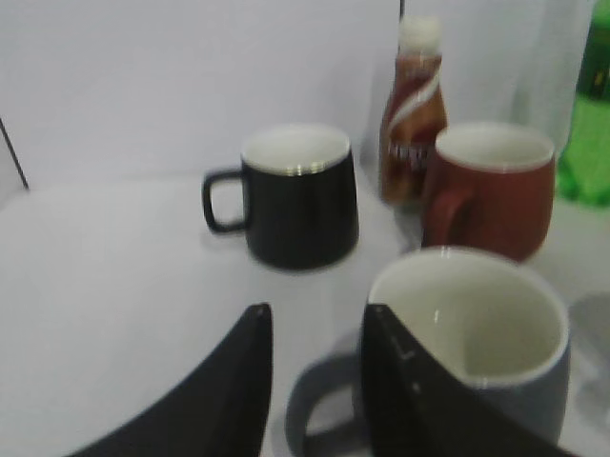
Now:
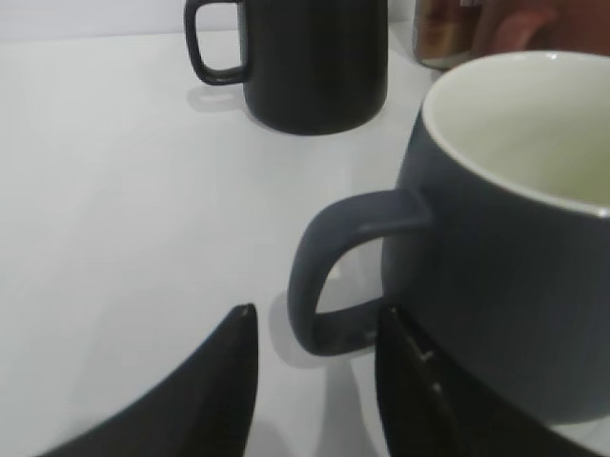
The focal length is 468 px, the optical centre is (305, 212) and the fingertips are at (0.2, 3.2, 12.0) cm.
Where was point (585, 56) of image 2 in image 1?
[471, 254]
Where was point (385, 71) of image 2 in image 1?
[356, 220]
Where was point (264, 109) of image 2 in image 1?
[262, 251]
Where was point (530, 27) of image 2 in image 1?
[454, 205]
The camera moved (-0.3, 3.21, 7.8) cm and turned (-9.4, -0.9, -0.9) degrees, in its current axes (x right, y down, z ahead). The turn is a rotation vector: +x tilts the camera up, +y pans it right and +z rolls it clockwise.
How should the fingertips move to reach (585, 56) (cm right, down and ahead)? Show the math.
Same point in image 1: (471, 254)
Lens distortion: small
With the camera's turn undone = (471, 254) rotated by (9.4, 0.9, 0.9) degrees = (479, 180)
Parallax in y = 180 - 56 = 124 px
Pixels from centre = 180 - 212 = -32 px
Depth = (focal length · move down - pixels from centre · move ahead) / parallax = (468 · 3.21 - (-32) · 7.8) / 124 = (1502.28 - (-249.6)) / 124 = 1751.88 / 124 = 14.1 cm
Right of the camera = (x - centre x) · depth / focal length = (585 - 305) · 14.1 / 468 = 8.4 cm
Down from the camera = (y - centre y) · depth / focal length = (56 - 212) · 14.1 / 468 = -4.7 cm
Offset = (right, down, depth) - fingertips = (8.4, -4.7, 14.1) - (0.2, 3.2, 12.0) = (8.2, -7.9, 2.1) cm
Between the fingers? no
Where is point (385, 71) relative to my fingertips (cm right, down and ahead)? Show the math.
Same point in image 1: (356, 220)
Lens distortion: small
With the camera's turn undone = (356, 220) rotated by (9.4, 0.9, 0.9) degrees = (365, 144)
Parallax in y = 144 - 71 = 73 px
Pixels from centre = 144 - 212 = -68 px
Depth = (focal length · move down - pixels from centre · move ahead) / parallax = (468 · 3.21 - (-68) · 7.8) / 73 = (1502.28 - (-530.4)) / 73 = 2032.68 / 73 = 27.8 cm
Right of the camera = (x - centre x) · depth / focal length = (385 - 305) · 27.8 / 468 = 4.8 cm
Down from the camera = (y - centre y) · depth / focal length = (71 - 212) · 27.8 / 468 = -8.4 cm
Offset = (right, down, depth) - fingertips = (4.8, -8.4, 27.8) - (0.2, 3.2, 12.0) = (4.6, -11.6, 15.8) cm
Between the fingers? no
